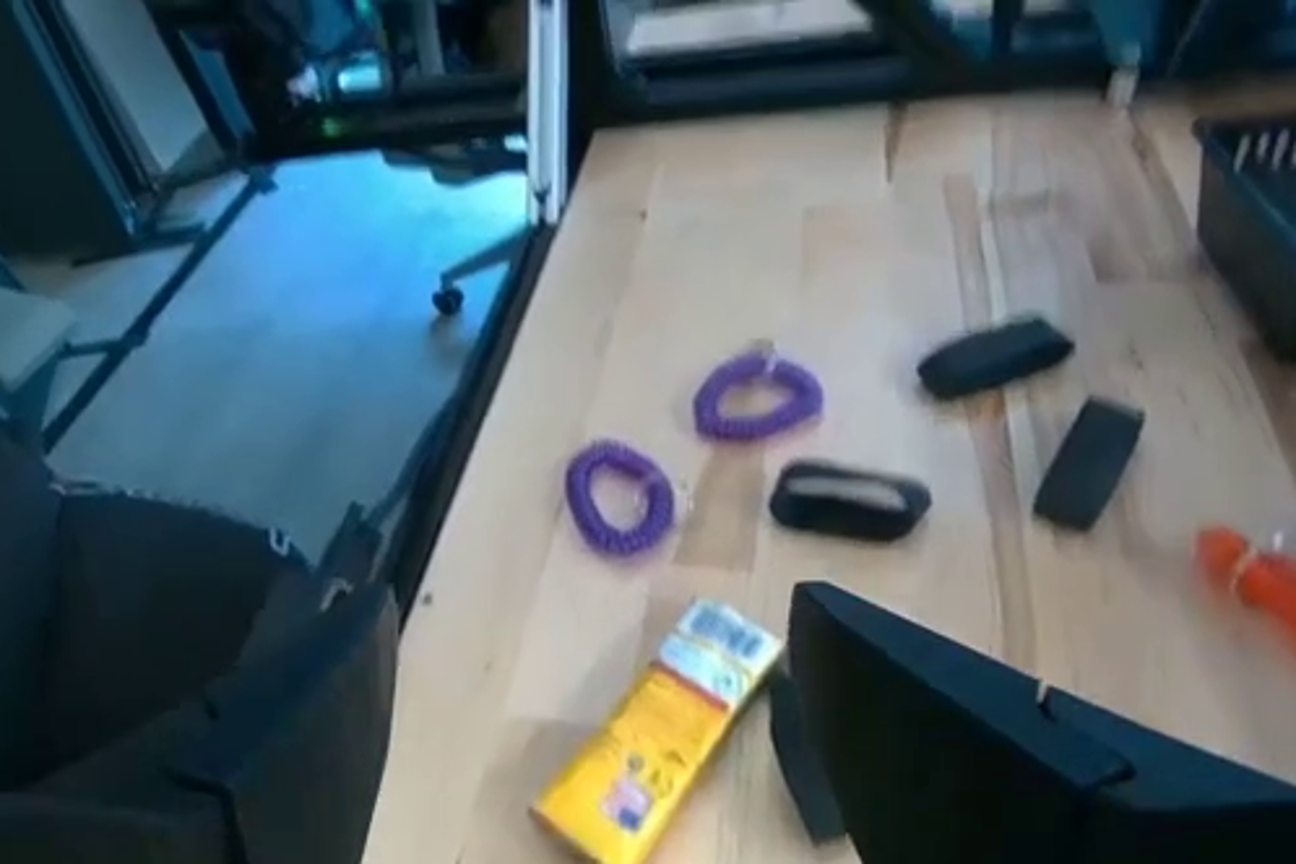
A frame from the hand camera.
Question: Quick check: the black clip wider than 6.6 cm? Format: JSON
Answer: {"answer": false}

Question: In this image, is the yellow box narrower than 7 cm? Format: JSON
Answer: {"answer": true}

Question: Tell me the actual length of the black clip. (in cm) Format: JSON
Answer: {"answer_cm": 5.3}

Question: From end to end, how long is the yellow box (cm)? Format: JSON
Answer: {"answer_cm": 9.6}

